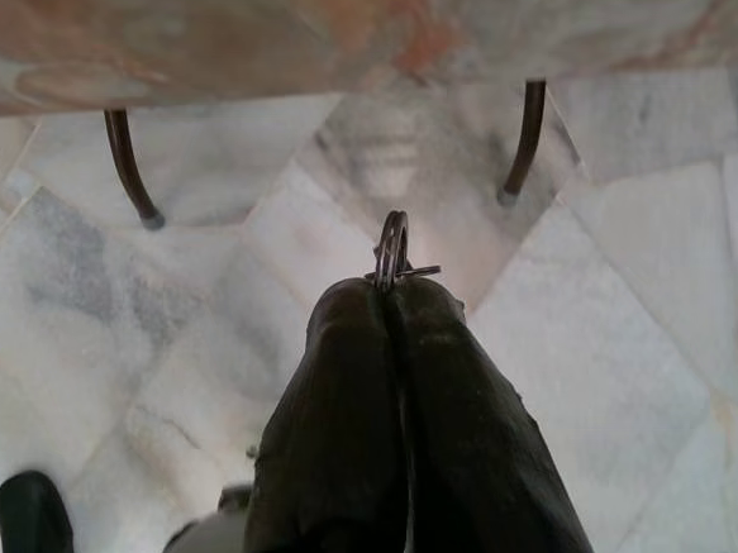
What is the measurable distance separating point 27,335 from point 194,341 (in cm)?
21.7

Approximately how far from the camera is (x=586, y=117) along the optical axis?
0.707m

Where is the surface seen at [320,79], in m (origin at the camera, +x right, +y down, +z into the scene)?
(-0.040, -0.163, 0.412)

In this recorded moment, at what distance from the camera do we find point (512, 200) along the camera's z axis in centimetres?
69.1

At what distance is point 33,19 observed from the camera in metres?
0.304

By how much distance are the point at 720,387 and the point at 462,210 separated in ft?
1.413

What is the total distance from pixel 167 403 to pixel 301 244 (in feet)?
0.876

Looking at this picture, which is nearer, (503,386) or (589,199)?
(503,386)

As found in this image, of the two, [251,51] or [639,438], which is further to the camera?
[639,438]

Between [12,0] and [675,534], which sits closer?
[12,0]

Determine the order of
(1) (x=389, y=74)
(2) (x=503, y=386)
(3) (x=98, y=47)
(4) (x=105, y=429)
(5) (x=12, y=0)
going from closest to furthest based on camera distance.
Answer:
(2) (x=503, y=386)
(5) (x=12, y=0)
(3) (x=98, y=47)
(1) (x=389, y=74)
(4) (x=105, y=429)

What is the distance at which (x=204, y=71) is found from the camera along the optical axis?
0.380 m

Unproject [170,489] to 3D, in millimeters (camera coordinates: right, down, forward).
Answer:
(-253, 269, 646)

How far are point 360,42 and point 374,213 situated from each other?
32.6cm

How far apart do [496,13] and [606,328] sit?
487mm

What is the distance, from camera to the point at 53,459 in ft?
2.113

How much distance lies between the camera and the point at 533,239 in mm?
693

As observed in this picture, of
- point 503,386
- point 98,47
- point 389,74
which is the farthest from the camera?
point 389,74

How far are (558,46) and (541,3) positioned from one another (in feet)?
0.223

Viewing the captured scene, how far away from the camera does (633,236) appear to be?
0.702 metres

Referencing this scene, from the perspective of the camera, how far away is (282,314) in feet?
2.186

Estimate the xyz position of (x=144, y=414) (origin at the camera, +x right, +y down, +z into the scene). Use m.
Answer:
(-0.289, 0.177, 0.652)

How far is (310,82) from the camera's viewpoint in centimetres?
41.4
